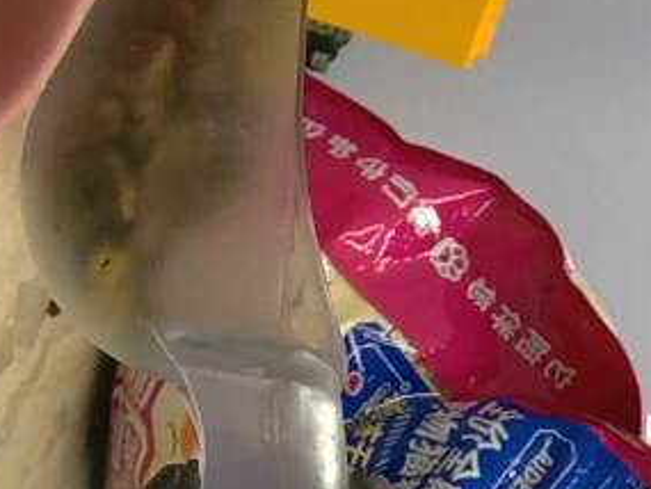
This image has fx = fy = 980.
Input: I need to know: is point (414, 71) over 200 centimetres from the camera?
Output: no
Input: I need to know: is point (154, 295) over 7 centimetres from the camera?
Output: yes
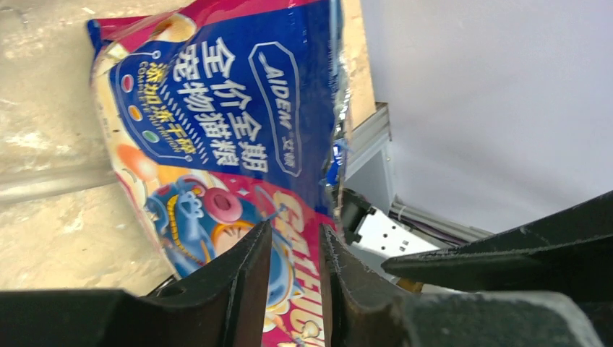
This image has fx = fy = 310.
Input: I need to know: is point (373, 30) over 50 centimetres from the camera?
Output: yes
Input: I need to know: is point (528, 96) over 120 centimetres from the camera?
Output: no
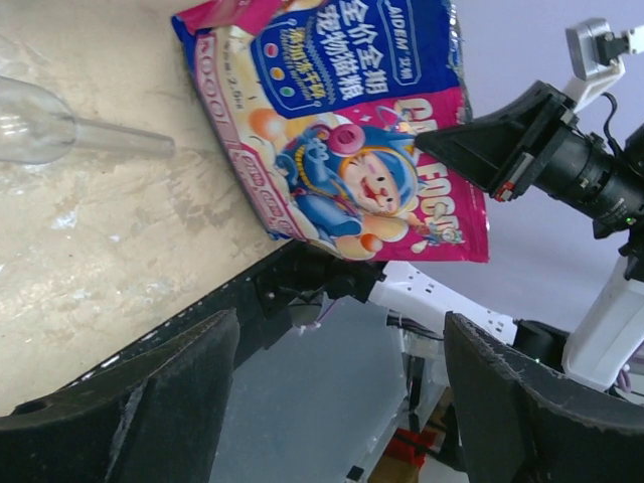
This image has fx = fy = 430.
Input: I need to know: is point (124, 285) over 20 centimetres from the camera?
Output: yes
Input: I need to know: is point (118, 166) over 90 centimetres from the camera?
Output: no
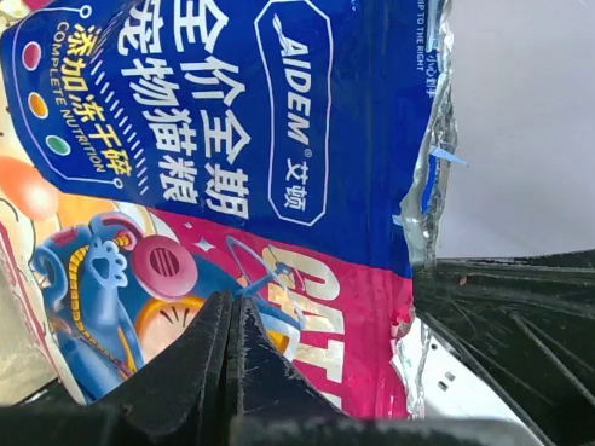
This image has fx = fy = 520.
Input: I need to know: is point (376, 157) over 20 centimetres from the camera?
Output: no
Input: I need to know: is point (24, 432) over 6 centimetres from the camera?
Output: no
